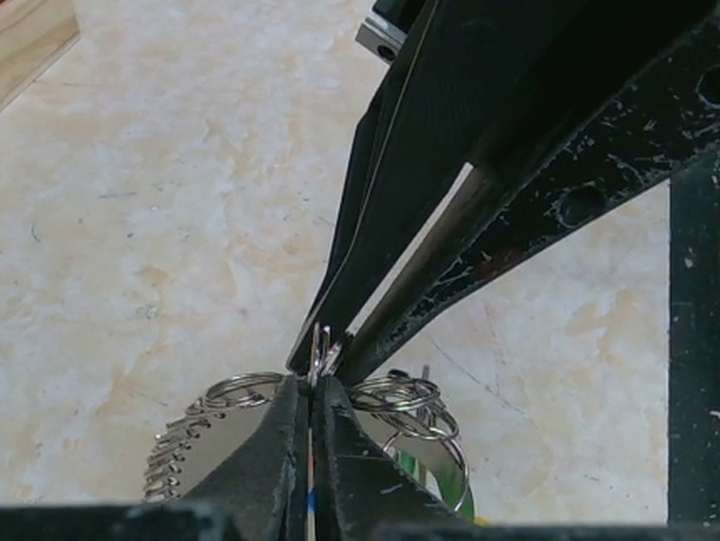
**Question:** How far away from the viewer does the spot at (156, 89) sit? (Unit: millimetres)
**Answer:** roughly 488 millimetres

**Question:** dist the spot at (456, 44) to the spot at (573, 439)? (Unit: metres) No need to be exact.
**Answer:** roughly 0.24 metres

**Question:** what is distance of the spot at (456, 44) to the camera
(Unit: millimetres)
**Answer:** roughly 115 millimetres

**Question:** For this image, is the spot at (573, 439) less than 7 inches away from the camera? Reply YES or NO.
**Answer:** NO

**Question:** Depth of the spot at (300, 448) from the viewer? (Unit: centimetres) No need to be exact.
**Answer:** roughly 10 centimetres

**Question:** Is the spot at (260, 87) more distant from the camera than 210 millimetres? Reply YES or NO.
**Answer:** YES

